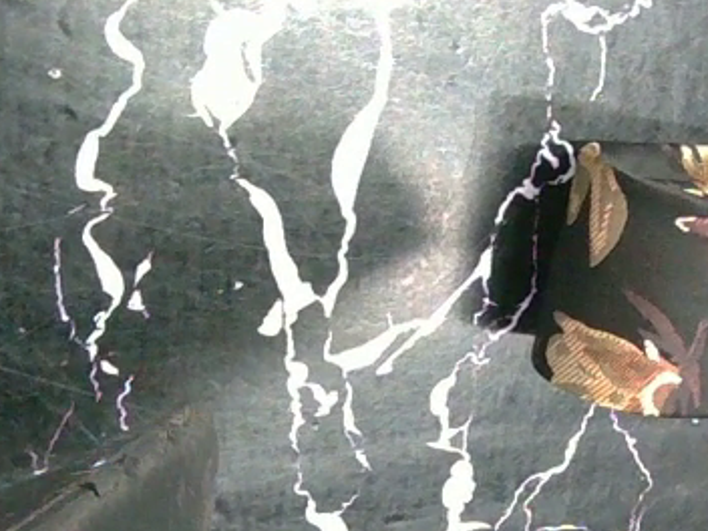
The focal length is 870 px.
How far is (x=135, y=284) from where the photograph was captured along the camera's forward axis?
169 millimetres

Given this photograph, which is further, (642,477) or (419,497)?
(642,477)

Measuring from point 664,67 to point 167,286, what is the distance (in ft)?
0.388

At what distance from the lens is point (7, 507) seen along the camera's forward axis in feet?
0.335

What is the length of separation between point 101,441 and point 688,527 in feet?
0.552

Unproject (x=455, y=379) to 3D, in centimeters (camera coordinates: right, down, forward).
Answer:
(2.4, 2.6, 19.9)

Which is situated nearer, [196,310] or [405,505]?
[196,310]

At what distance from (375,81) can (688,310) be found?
75 millimetres

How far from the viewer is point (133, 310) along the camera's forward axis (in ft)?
0.559

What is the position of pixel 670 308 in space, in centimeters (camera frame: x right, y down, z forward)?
(6.1, 0.8, 16.0)

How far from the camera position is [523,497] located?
217 mm

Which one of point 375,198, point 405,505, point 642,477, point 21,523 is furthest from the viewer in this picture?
point 642,477

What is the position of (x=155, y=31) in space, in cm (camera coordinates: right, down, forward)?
(-3.3, -4.0, 15.7)

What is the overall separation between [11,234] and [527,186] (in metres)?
0.102

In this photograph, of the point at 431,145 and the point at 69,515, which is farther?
the point at 431,145

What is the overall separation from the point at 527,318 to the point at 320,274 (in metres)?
0.053

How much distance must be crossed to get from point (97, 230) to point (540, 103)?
0.302 ft

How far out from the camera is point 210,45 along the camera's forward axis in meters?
0.161

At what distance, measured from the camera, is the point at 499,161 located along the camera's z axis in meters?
0.186

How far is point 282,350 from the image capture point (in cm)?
18.3

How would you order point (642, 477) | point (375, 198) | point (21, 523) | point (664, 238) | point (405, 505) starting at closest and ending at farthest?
point (21, 523) < point (664, 238) < point (375, 198) < point (405, 505) < point (642, 477)

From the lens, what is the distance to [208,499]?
150mm

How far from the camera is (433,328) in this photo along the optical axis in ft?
0.633
